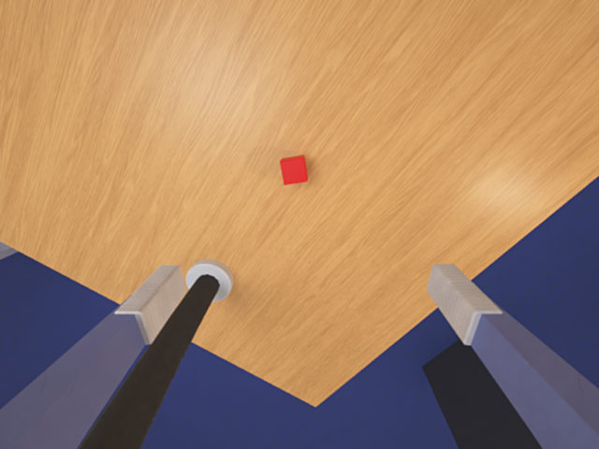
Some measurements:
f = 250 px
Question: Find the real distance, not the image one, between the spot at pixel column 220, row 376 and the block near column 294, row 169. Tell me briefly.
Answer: The distance is about 196.0 centimetres.

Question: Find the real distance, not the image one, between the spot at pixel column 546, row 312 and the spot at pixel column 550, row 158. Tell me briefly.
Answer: The distance is about 165.5 centimetres.

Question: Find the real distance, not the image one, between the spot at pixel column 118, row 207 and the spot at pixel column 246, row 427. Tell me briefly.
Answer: The distance is about 231.8 centimetres.

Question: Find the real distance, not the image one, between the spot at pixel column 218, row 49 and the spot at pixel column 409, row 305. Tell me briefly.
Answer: The distance is about 55.9 centimetres.

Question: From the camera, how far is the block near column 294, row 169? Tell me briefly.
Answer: Approximately 37.7 centimetres.

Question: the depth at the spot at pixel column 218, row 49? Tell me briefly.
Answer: It's roughly 35.4 centimetres from the lens.

